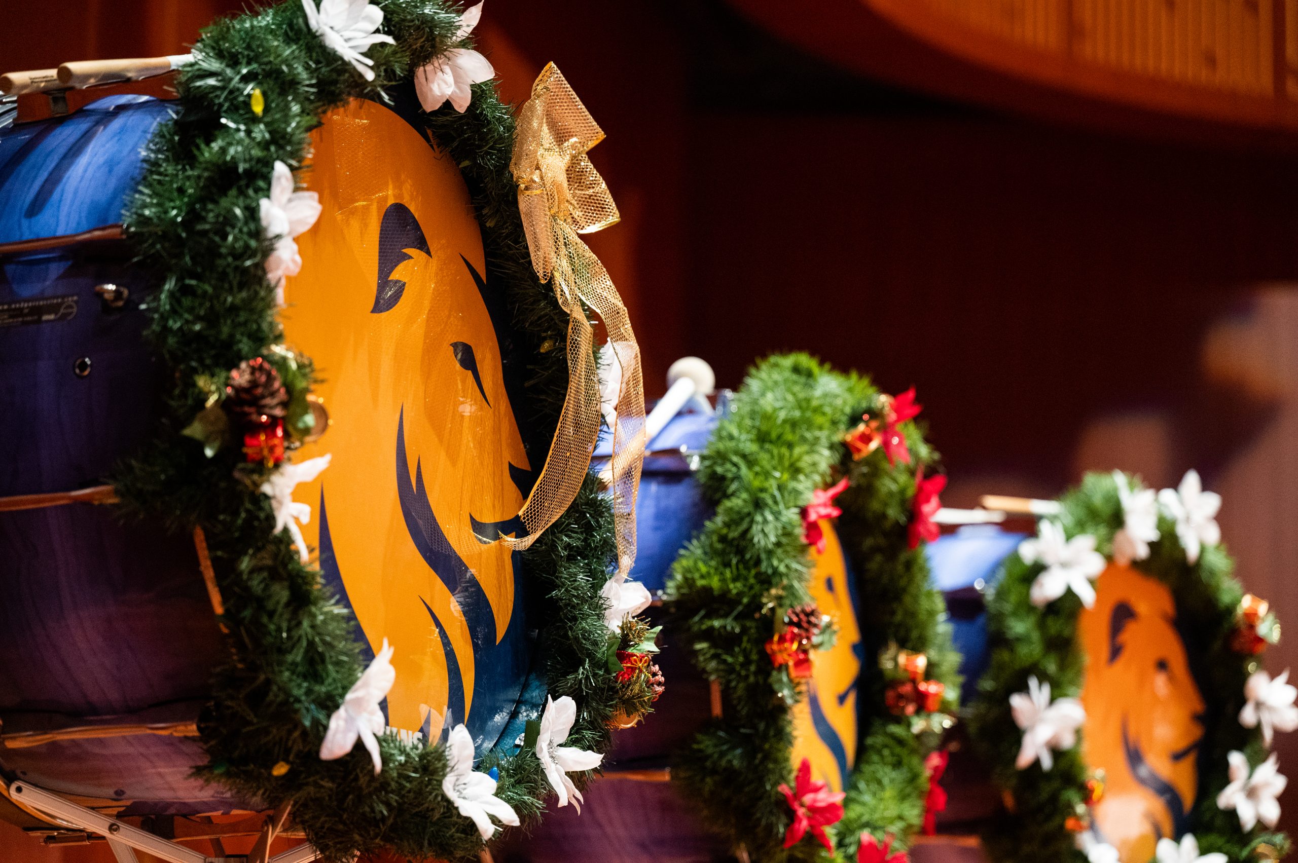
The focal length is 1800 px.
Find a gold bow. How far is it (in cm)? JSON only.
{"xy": [578, 286], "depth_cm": 149.8}
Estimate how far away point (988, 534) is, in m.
2.231
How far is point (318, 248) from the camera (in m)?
1.332
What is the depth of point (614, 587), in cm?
154.0
